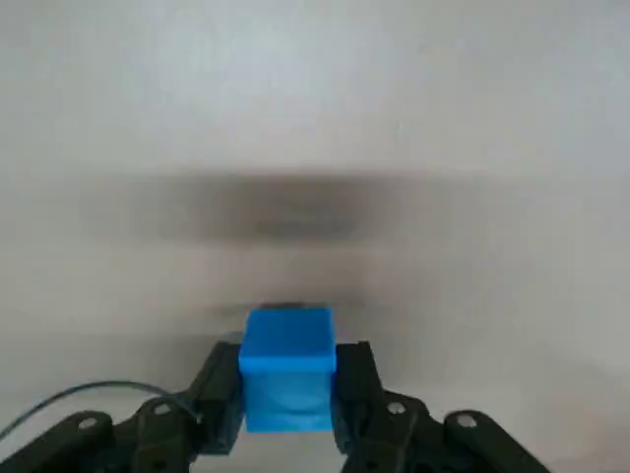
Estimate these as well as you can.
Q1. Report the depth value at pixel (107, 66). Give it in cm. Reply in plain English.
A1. From where the picture was taken, pixel (107, 66) is about 14.4 centimeters away.

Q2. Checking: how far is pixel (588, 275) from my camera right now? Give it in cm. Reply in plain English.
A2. The depth of pixel (588, 275) is 18.5 centimeters.

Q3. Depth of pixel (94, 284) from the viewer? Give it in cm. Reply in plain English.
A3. Measured from the camera, pixel (94, 284) is 16.8 centimeters away.

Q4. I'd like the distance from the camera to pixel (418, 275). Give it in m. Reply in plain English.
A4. Pixel (418, 275) appears at a camera distance of 0.178 meters.

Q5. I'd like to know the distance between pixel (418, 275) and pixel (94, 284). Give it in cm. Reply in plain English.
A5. Pixel (418, 275) and pixel (94, 284) sit about 14.7 centimeters from each other.

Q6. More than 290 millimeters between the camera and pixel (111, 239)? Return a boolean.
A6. False

